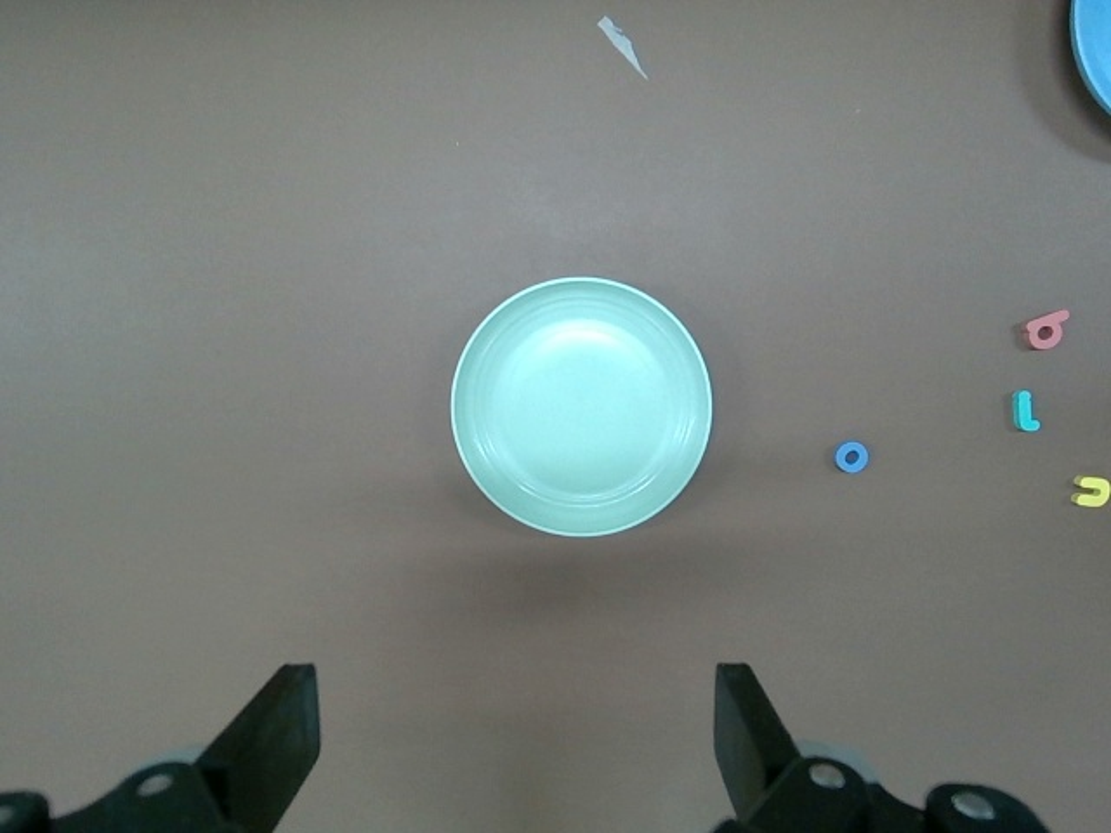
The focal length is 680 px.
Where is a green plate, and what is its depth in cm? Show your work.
Pixel: (580, 391)
Edge pixels: (452, 406), (710, 406)
Span in the image = 710 - 452 = 258 px
Actual span ~ 19.5 cm
Depth = focal length * actual span / span in the image = 680 * 19.5 / 258 = 51.4 cm
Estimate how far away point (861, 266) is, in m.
0.512
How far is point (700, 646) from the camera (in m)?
0.557
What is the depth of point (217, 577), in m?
0.562
